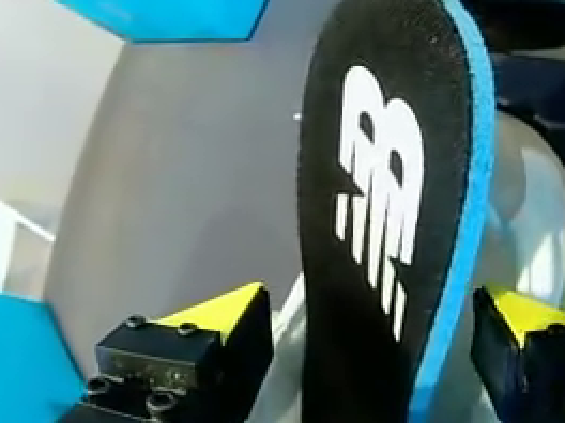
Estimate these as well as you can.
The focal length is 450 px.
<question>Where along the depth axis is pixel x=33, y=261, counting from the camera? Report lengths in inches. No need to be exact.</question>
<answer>61 inches</answer>
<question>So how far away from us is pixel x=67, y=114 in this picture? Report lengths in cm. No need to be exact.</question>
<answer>153 centimetres</answer>
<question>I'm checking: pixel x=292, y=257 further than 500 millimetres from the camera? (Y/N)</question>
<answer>N</answer>
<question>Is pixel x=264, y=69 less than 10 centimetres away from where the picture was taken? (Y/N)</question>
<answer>N</answer>
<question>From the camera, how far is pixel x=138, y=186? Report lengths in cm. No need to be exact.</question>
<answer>45 centimetres</answer>
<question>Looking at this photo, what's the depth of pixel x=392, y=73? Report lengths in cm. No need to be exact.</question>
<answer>9 centimetres</answer>
